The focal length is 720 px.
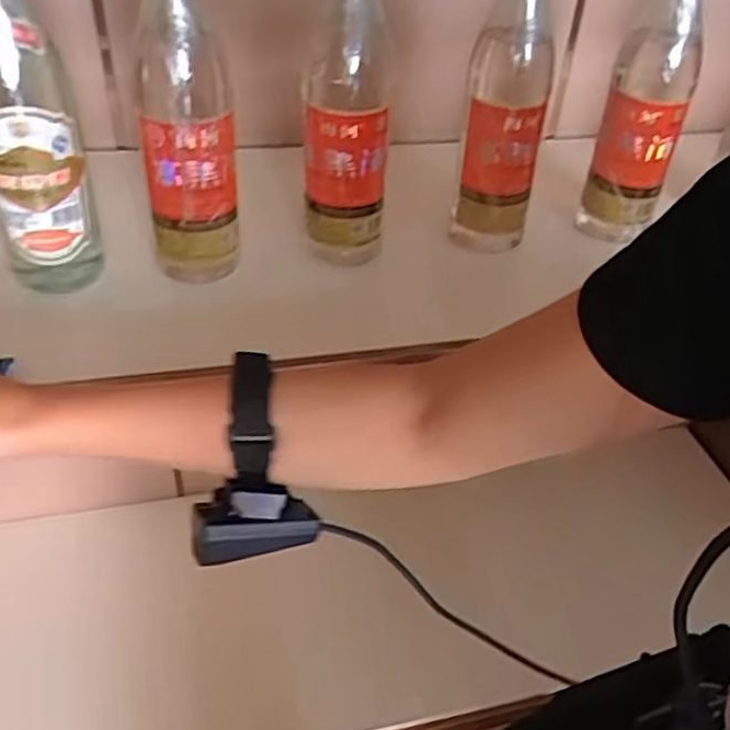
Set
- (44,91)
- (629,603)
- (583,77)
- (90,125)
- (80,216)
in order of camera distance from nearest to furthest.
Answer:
(44,91) < (80,216) < (90,125) < (583,77) < (629,603)

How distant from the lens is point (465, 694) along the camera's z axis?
0.861 meters

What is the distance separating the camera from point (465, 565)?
0.869 m

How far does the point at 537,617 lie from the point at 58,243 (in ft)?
2.219

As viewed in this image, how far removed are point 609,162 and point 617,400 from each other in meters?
0.358

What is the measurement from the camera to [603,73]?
2.621ft

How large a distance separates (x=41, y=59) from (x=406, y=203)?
1.521 ft

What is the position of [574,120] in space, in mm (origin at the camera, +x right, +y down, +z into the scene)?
(243, -283, 822)

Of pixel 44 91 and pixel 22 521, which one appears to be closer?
pixel 44 91

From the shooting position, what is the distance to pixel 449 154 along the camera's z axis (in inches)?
32.67

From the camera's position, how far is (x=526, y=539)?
0.878 metres

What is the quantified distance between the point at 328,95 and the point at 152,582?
1.864 feet

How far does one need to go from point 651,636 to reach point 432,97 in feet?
2.232

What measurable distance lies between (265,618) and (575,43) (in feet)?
2.402

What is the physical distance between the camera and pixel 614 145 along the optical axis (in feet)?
1.973

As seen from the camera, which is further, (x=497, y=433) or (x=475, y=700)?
(x=475, y=700)

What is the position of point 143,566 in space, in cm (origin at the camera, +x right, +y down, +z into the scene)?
(-24.5, 22.3, 81.7)

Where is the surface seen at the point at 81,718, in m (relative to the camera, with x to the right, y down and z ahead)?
(-0.300, 0.375, 0.786)

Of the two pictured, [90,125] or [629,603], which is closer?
[90,125]

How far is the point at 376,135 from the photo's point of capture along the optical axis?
533mm

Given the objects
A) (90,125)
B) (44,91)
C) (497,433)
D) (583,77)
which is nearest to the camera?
(497,433)

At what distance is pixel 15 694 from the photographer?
76.6 centimetres

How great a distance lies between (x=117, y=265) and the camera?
855mm
